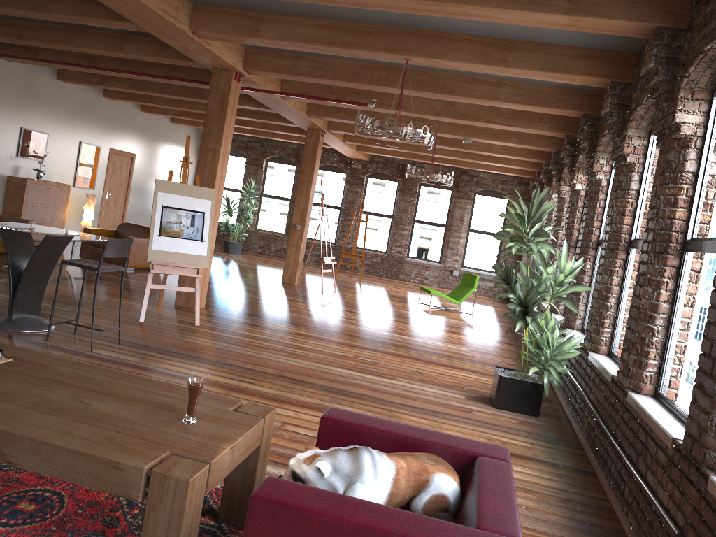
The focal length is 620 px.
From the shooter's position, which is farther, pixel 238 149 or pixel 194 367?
pixel 238 149

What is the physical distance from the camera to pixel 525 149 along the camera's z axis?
11403 millimetres

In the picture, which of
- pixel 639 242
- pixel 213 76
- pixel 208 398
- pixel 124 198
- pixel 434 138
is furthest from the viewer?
pixel 124 198

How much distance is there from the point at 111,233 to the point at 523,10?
8.82 metres

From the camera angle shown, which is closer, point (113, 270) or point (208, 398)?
point (208, 398)

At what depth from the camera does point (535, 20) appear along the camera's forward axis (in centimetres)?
444

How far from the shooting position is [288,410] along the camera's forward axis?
465cm

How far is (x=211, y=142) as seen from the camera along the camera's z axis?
311 inches

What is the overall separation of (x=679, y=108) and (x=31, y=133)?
35.5 ft

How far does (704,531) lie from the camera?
2597 mm

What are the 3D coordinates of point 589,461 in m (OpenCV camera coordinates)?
(1.75, 1.67, 4.67)

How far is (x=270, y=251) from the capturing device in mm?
17432

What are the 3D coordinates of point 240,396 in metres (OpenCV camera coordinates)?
(-0.91, 1.21, 4.79)

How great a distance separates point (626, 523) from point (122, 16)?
6383mm

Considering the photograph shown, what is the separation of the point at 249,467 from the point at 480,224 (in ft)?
46.7

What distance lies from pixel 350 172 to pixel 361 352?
405 inches

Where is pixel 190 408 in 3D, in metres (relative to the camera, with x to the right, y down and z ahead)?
(-0.70, 0.70, 2.57)

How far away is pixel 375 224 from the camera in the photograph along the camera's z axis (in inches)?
670

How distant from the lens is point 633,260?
17.3ft

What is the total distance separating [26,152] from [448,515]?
11.2m

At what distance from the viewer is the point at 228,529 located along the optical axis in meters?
2.81

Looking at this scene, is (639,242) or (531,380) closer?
(639,242)

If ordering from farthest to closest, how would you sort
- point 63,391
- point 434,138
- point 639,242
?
point 434,138 → point 639,242 → point 63,391
